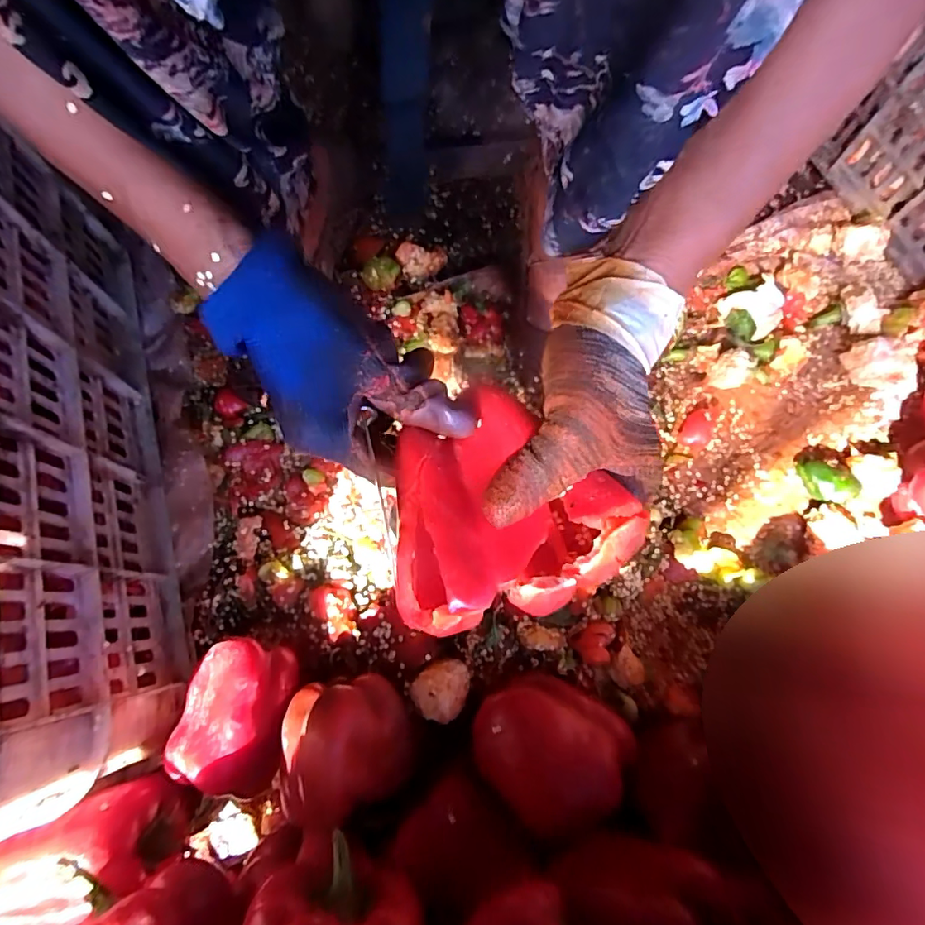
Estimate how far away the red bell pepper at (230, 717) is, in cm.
36.7
